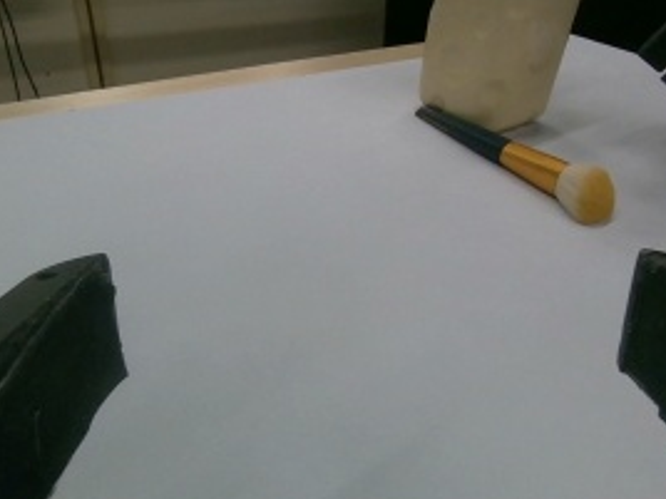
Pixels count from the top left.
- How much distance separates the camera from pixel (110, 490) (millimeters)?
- 163 mm.
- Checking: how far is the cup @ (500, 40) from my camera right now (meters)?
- 0.356 m.
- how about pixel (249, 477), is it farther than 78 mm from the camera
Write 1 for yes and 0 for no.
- 1
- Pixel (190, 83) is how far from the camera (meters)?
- 0.472 m.
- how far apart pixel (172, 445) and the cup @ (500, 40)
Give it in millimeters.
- 316 mm.
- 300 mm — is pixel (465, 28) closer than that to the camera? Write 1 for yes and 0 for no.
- 0
